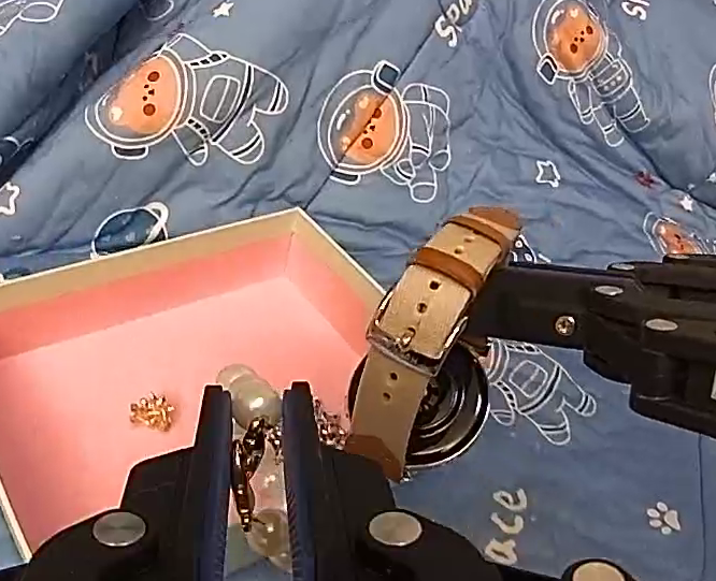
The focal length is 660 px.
Q: Less than 77 cm between the lens and the spot at (161, 16)?
A: Yes
Q: What's farther from the viewpoint: the spot at (176, 512) or the spot at (216, 59)?
A: The spot at (216, 59)
Q: Can you tell if the spot at (556, 15) is more than 98 cm away from the camera?
A: No
